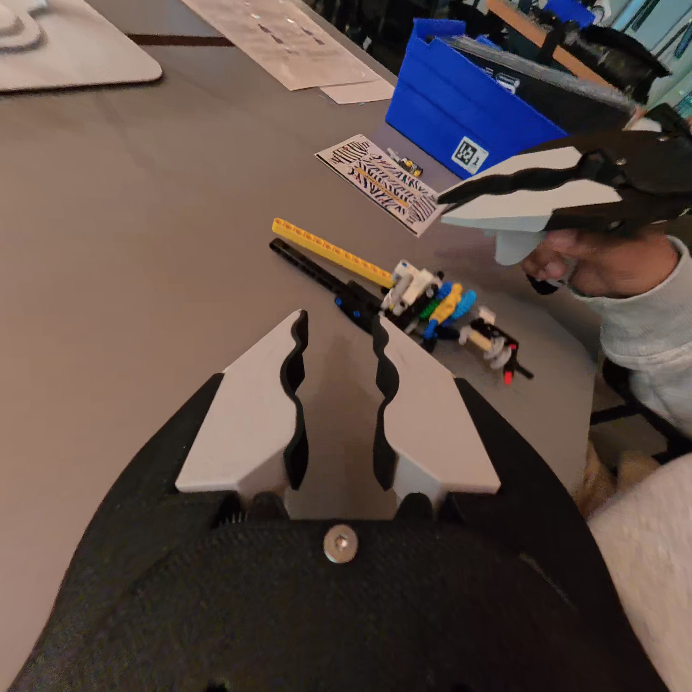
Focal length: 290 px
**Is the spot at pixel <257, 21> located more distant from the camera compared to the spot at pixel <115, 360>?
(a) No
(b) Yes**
(b)

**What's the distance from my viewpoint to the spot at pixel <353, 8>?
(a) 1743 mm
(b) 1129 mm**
(a)

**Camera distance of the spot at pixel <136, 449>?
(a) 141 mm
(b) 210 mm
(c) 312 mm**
(a)

